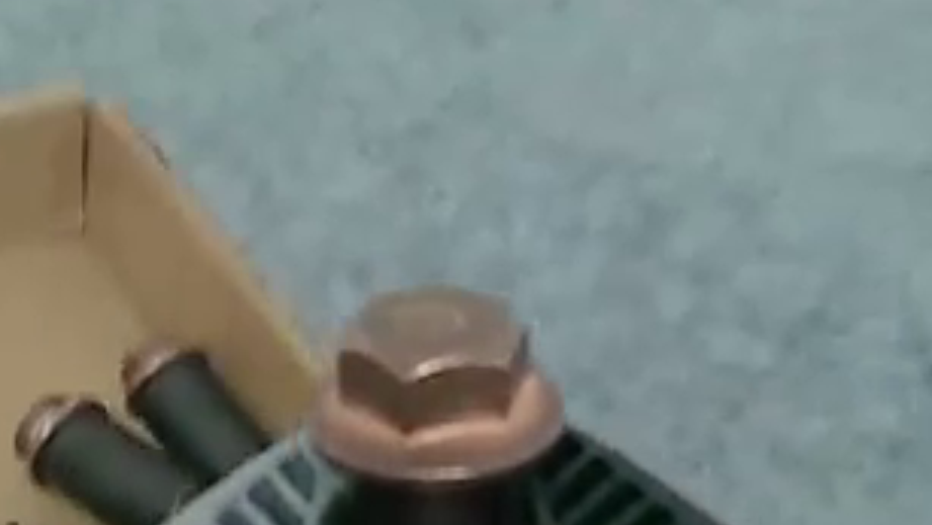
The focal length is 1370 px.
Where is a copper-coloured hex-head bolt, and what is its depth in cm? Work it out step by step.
Pixel: (438, 399)
Endpoints: (437, 286), (437, 484)
Span in pixels = 484 - 286 = 198 px
Actual span: about 1.8 cm
Depth = focal length * actual span / span in pixels = 1370 * 1.8 / 198 = 12.5 cm
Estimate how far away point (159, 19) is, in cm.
45.9
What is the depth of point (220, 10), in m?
0.469
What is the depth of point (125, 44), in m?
0.448
